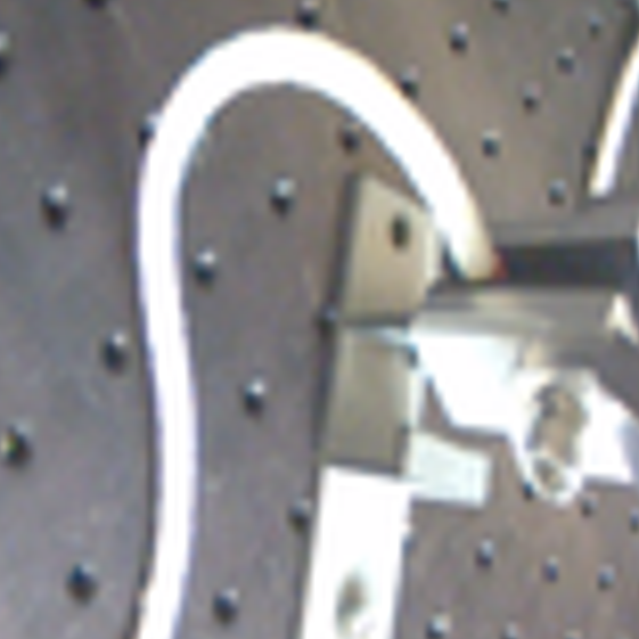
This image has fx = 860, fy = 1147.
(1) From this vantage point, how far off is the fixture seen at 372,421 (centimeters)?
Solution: I'd estimate 20.6 centimeters.
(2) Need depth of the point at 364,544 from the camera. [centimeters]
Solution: It's 20.5 centimeters away.
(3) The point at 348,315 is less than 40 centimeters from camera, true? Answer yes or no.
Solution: Yes.
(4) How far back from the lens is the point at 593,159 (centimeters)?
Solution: Close to 28.2 centimeters.
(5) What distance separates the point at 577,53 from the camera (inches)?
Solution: Somewhere near 10.9 inches.
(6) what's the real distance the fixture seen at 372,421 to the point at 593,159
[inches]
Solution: Around 4.9 inches, point to point.
